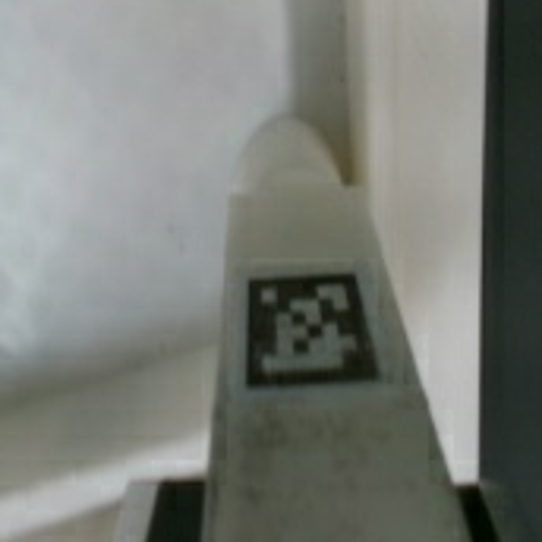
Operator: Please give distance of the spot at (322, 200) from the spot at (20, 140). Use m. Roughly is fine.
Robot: 0.08 m.
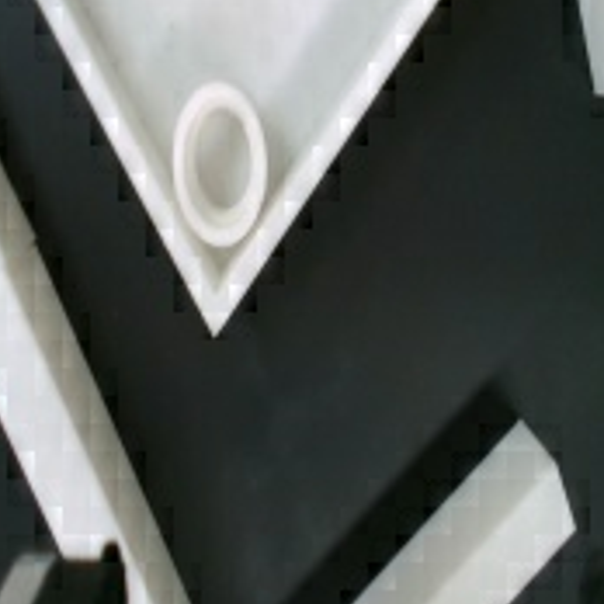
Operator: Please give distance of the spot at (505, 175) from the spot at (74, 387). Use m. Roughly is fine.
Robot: 0.18 m.
